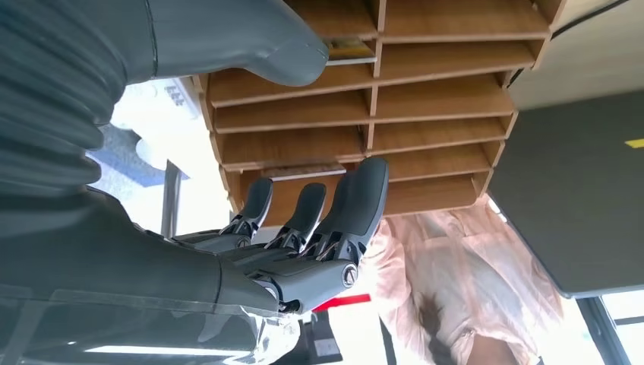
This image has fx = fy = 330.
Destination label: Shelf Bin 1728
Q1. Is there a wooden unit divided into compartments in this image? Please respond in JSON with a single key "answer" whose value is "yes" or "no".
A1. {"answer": "yes"}

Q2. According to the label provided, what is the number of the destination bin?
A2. The destination bin number is 1728.

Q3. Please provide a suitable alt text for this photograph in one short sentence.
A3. A dark robotic hand extends in front of a wooden shelving unit with many compartments.

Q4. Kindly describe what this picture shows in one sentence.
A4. The picture shows a dark grey robotic hand in an indoor space, with a mostly empty wooden compartment shelf, translucent pinkish plastic material and a large dark panel beyond it.

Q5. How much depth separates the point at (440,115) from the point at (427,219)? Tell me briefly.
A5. Roughly 0.600 m.

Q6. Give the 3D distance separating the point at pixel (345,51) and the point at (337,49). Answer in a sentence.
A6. I'd say 0.004 m.

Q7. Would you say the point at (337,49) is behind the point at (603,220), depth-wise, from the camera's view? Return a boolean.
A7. false

